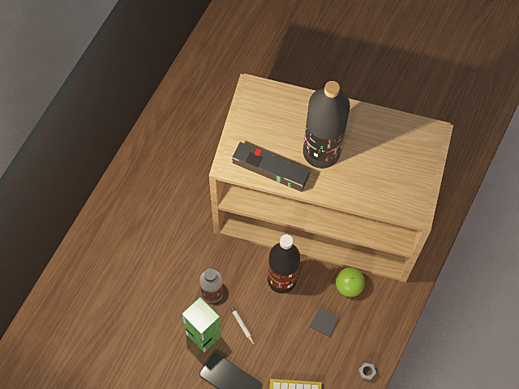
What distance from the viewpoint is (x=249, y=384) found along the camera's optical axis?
253.6cm

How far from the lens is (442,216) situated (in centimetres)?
272.2

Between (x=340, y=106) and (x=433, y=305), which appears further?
(x=433, y=305)

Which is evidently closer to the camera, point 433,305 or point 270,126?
point 270,126

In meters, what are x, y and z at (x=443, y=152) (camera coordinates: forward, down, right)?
(2.365, -0.097, 0.429)

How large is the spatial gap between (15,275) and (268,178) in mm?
670

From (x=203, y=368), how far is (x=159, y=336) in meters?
0.141

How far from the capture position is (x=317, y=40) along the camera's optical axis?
2.924 meters

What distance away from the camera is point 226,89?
2.860 meters

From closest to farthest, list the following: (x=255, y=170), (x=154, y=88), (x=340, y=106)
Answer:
1. (x=340, y=106)
2. (x=255, y=170)
3. (x=154, y=88)

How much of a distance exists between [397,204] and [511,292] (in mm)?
1467

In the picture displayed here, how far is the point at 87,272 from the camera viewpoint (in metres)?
2.650

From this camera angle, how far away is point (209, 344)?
2.556m

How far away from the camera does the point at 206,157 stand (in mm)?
2779

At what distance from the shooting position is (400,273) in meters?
2.644

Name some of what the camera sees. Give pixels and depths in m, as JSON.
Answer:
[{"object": "nut", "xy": [371, 368], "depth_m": 2.549}]

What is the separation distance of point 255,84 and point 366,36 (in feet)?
2.056

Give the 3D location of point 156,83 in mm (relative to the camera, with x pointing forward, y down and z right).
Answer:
(2840, -309, -286)
